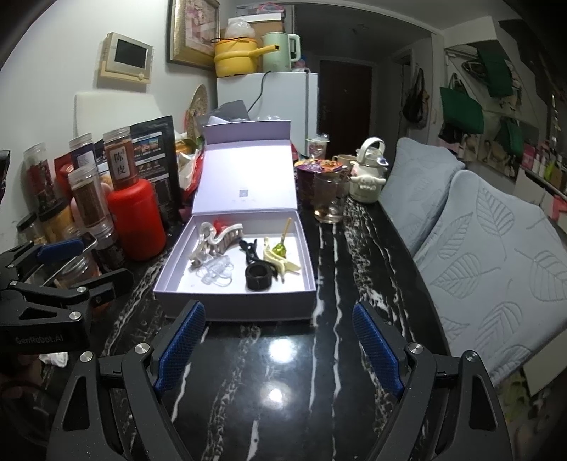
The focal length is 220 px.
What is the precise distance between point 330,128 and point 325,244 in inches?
143.00

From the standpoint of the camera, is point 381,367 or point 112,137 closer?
point 381,367

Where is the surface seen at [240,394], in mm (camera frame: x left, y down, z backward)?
(45, 176, -204)

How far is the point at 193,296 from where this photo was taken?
26.3cm

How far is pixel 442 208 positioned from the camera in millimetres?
553

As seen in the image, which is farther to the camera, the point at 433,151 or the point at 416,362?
the point at 433,151

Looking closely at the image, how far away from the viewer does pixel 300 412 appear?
0.609 feet

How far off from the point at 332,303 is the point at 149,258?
14.60 inches

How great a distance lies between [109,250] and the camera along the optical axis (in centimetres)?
31.6

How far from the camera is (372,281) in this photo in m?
0.35

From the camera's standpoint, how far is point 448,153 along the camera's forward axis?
1.925 feet

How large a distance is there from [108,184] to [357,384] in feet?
1.87

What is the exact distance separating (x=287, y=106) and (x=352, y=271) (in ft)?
2.98

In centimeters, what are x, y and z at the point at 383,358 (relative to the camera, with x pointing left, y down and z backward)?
(-4.6, 5.2, -7.9)

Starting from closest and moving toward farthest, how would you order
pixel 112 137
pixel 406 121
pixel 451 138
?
pixel 112 137 < pixel 451 138 < pixel 406 121

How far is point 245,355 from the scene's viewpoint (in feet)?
0.82

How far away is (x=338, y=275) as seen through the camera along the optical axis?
371 millimetres

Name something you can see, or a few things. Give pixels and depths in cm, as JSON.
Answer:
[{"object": "open lilac cardboard box", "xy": [233, 306], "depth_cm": 27.4}, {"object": "black marble counter", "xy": [283, 372], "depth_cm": 23.0}]
